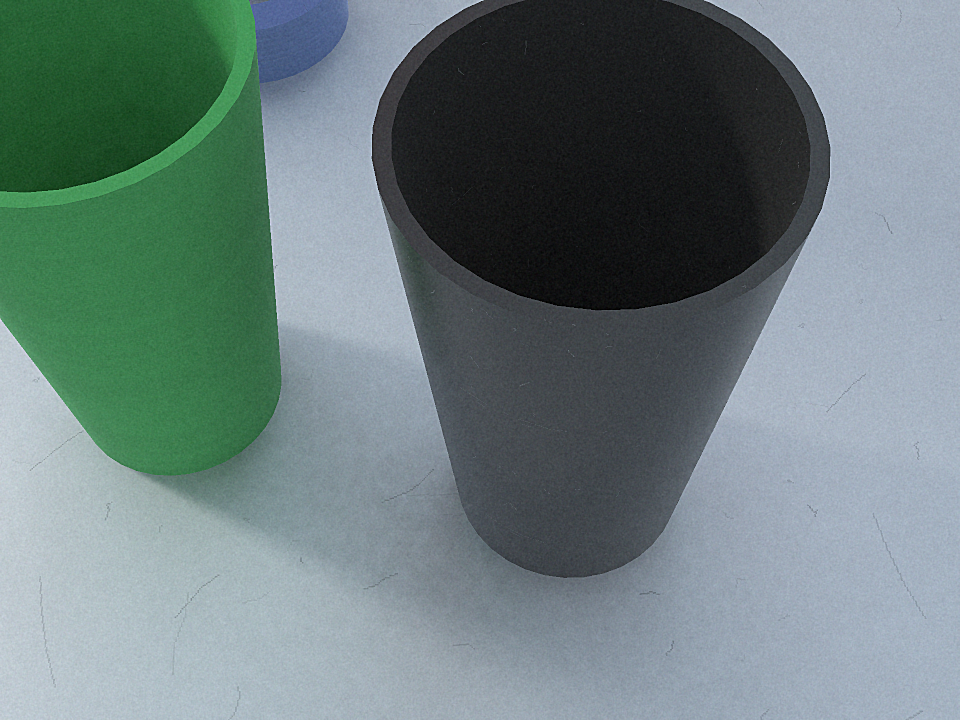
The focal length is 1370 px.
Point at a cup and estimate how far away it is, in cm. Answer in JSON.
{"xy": [591, 215], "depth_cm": 26.8}
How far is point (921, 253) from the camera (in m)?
0.335
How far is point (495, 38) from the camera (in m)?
0.229
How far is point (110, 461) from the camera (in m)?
0.307
